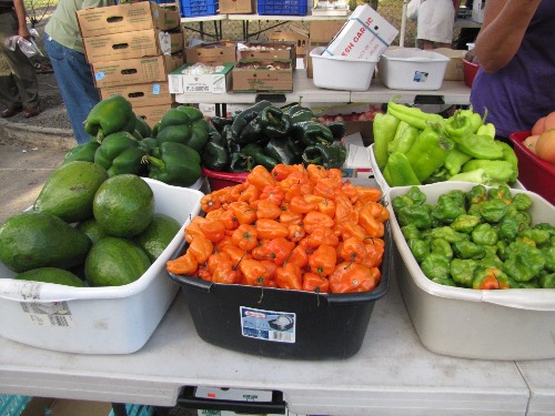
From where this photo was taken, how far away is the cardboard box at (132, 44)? Estimated at 3.02 metres.
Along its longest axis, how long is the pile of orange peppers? Maybe 0.37 metres.
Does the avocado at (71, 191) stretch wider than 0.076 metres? yep
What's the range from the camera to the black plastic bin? Roughly 1.12 metres.
